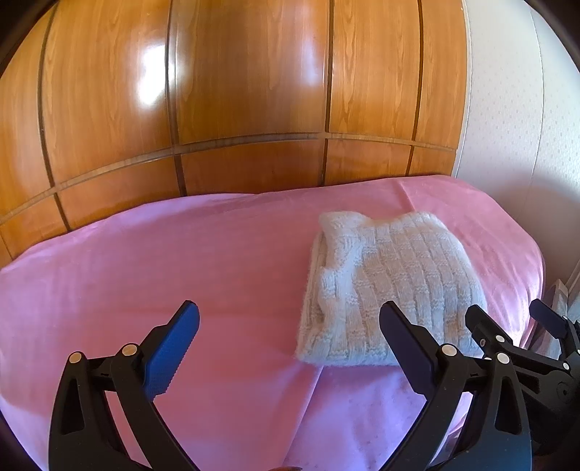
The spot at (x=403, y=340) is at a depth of 8 cm.
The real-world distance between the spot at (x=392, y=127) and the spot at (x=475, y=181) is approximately 56 cm.
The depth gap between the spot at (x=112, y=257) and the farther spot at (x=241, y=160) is 20 cm.
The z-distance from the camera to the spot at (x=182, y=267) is 32 cm.
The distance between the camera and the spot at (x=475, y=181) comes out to 74 cm.
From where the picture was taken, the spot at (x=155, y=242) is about 37 cm away.
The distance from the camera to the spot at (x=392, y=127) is 60 cm.
